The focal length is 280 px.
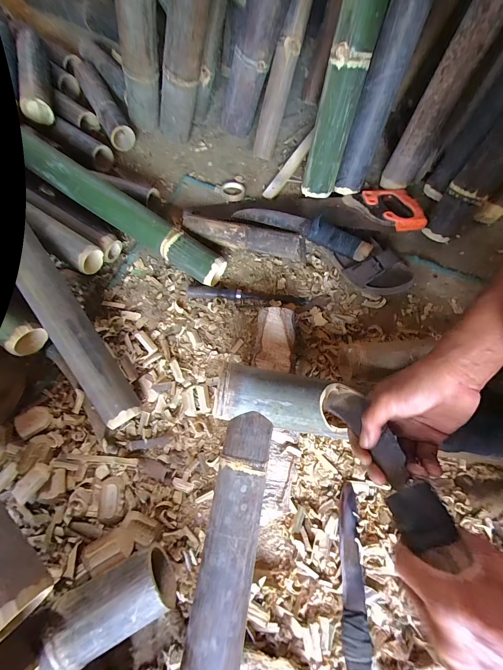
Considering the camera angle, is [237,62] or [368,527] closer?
[368,527]

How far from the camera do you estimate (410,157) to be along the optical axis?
0.58 m

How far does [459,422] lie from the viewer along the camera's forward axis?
30.0cm

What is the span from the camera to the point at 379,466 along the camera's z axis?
1.042ft

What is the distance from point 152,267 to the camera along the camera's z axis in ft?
1.95

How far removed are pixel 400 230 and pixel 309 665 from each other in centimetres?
72.3

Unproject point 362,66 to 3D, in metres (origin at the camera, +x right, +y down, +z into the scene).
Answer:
(0.186, -0.448, 0.472)

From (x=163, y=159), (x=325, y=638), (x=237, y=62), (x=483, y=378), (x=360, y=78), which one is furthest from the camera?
(x=163, y=159)

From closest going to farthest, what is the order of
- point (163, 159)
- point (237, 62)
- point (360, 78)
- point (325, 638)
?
point (325, 638) < point (360, 78) < point (237, 62) < point (163, 159)

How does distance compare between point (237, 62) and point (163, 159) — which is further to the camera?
point (163, 159)

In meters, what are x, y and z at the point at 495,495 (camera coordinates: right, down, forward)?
(0.380, 0.251, 0.440)

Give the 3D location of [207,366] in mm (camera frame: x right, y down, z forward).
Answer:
(-83, 60, 526)

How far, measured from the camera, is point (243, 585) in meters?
0.32

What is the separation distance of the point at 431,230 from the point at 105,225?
67.2cm

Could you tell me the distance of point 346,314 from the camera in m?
0.56

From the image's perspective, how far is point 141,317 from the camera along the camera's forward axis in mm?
554

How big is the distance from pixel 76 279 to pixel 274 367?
0.45m

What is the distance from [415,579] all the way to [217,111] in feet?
3.08

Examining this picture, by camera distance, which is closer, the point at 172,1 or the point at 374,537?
the point at 374,537

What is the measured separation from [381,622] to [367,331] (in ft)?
1.44

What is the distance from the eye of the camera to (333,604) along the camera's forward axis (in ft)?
1.32

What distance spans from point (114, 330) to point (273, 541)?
1.487 feet

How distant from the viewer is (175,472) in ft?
1.50
